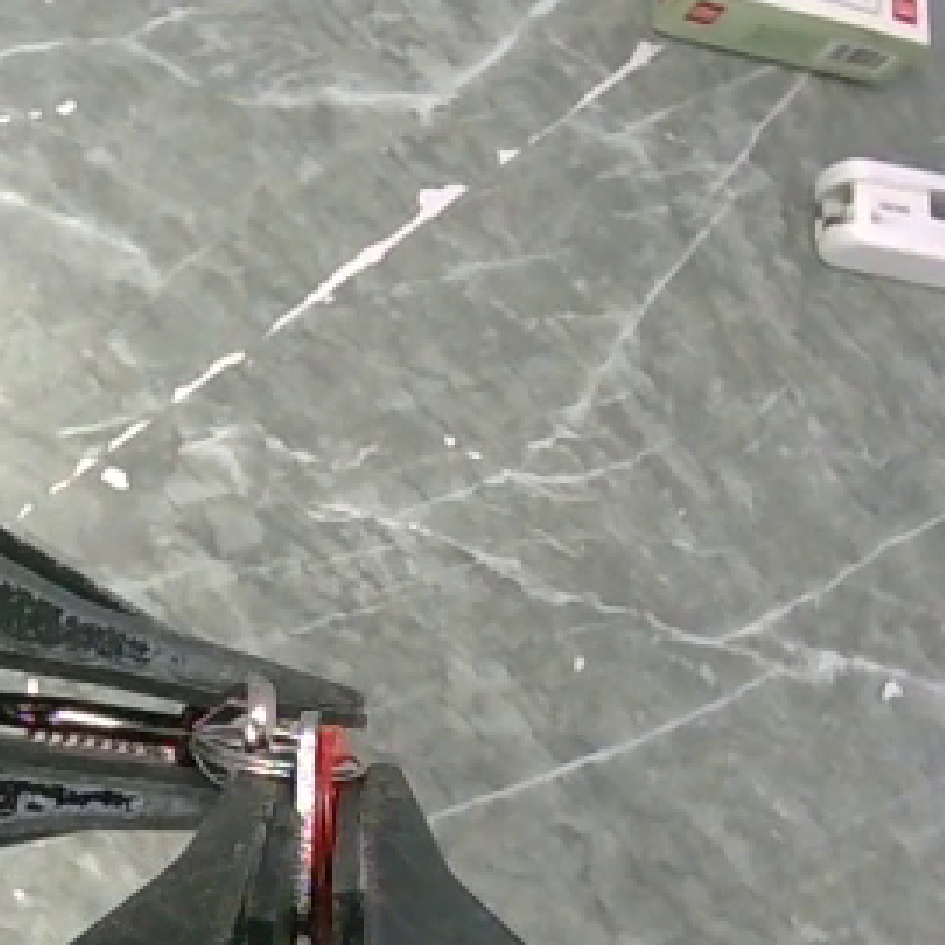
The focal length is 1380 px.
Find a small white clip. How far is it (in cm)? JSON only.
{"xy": [894, 222], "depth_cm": 55.1}
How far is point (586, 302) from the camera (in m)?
0.525
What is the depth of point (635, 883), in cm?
49.6
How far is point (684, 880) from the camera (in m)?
0.503
